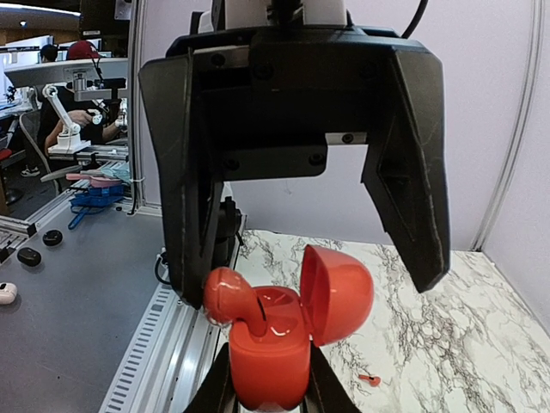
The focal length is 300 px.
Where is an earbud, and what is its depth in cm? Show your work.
Position in the image: (232, 300)
Edges: (204, 288), (262, 309)
Apparent size = sqrt((262 - 204)**2 + (309 - 288)**2) = 62 px
Physical size ~ 1.6 cm
Distance from the camera = focal length * physical size / apparent size = 300 * 1.6 / 62 = 7.7 cm
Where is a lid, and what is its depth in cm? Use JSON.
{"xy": [337, 288], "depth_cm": 6.4}
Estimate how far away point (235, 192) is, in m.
0.75
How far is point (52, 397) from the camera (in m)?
0.26
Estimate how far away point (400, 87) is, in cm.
8.5
